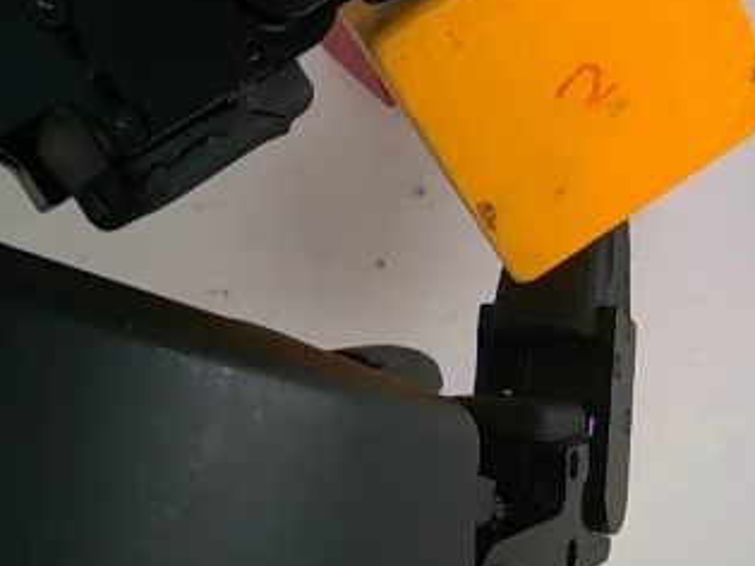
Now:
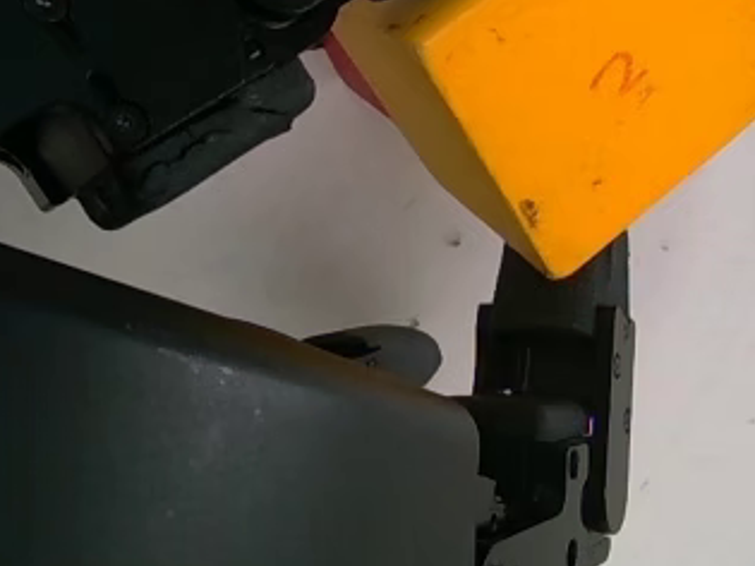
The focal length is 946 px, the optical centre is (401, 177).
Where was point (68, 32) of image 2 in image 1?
on the gripper
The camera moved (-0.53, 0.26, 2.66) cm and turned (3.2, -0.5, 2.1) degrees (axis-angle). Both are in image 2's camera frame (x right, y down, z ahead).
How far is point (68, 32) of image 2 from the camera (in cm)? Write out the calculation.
Same point in image 1: it moves with the camera, so can't triangulate
Estimated depth ≈ 8.0 cm
